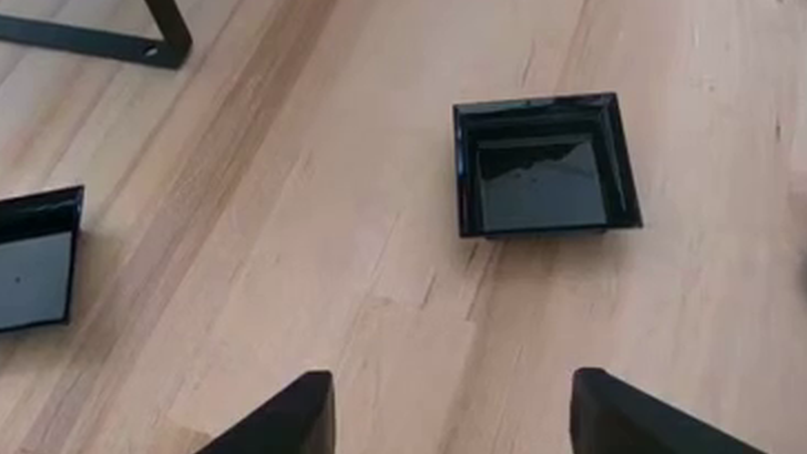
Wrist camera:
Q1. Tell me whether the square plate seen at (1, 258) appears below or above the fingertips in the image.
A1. above

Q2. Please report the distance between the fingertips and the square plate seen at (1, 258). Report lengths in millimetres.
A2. 246

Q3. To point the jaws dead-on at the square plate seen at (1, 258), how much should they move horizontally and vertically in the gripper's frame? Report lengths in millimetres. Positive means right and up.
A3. (-168, -32)

